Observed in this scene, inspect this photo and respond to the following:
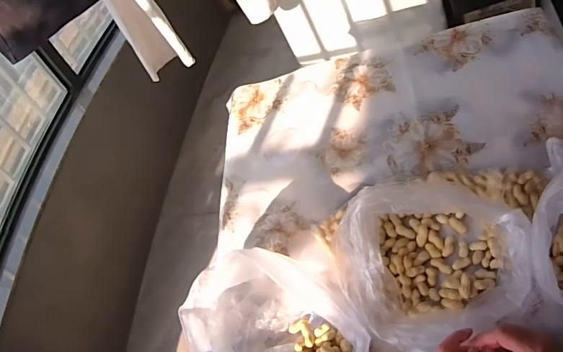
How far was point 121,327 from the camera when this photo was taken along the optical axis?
1.286 metres

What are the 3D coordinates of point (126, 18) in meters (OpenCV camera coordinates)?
(-0.391, -0.366, 0.983)

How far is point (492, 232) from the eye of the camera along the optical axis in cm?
48.8

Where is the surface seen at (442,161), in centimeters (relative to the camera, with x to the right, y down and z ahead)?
(22.3, -1.7, 58.3)

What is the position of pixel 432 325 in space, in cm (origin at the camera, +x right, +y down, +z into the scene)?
(14.9, 16.0, 42.1)

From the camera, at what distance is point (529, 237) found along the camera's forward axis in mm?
410

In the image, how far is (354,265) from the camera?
0.494 metres

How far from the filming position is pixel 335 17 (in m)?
1.296

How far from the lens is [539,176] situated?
0.491m

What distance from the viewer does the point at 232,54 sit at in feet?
6.359

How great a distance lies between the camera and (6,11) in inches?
13.34

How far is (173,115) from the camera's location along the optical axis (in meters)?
1.672
